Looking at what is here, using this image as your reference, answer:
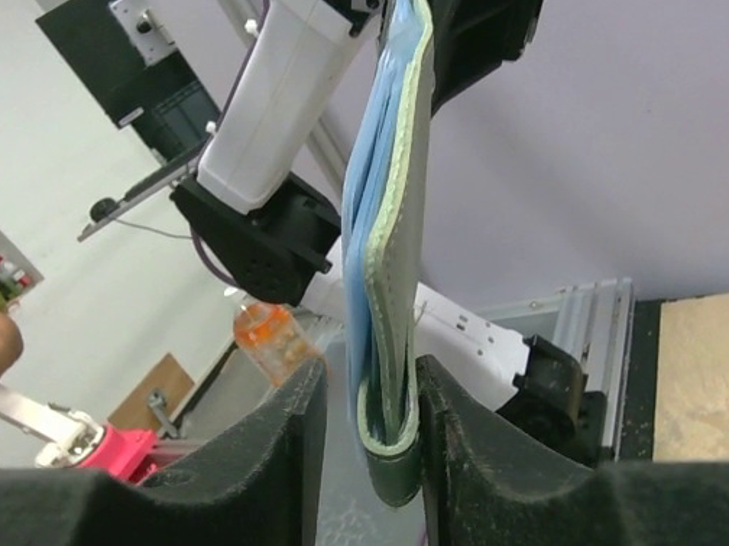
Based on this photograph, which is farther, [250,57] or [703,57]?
[703,57]

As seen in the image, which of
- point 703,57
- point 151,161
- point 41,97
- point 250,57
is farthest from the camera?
point 151,161

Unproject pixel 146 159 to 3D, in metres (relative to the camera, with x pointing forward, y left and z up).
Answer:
(2.898, 1.097, 0.570)

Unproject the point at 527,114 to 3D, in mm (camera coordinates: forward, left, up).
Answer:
(654, -186, 180)

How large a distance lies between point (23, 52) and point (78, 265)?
95.5cm

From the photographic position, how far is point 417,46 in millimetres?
133

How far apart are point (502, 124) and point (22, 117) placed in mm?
2496

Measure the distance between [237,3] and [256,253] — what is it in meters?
0.382

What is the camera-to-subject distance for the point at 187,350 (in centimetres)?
289.2

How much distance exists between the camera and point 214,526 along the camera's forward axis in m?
0.046

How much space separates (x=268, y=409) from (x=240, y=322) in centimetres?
78.9

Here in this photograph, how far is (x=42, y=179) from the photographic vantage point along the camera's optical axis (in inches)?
98.70

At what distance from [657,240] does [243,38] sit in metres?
0.558

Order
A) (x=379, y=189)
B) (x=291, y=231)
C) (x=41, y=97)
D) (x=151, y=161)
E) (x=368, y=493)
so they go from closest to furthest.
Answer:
(x=379, y=189)
(x=291, y=231)
(x=368, y=493)
(x=41, y=97)
(x=151, y=161)

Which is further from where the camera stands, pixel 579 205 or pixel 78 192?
pixel 78 192

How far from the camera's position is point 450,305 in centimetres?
49.7

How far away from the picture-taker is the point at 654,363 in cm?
61.5

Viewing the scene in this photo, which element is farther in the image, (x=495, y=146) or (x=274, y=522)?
(x=495, y=146)

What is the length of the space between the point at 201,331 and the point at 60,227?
836 millimetres

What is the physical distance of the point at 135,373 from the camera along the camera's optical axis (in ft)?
8.759

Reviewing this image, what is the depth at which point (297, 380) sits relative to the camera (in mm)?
121

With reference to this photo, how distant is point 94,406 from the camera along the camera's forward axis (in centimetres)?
250.6

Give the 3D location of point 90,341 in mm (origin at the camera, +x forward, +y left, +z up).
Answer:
(2545, 1233, -310)
